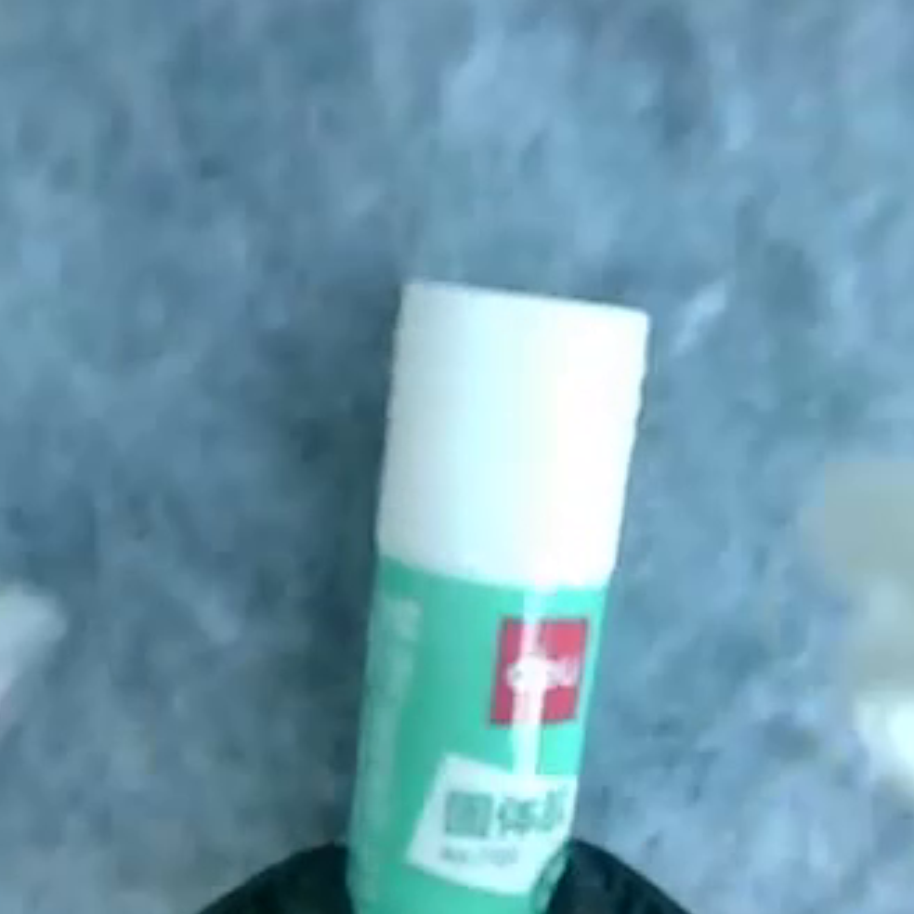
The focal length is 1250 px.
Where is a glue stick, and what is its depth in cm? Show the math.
Pixel: (508, 725)
Edge pixels: (359, 744), (578, 773)
Size in pixels = √((578 - 359)² + (773 - 744)²) = 221 px
Physical size ≈ 1.9 cm
Depth = focal length · physical size / size in pixels = 1250 · 1.9 / 221 = 10.7 cm
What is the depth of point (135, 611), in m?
0.117
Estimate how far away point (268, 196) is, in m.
0.105
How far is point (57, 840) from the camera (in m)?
0.125
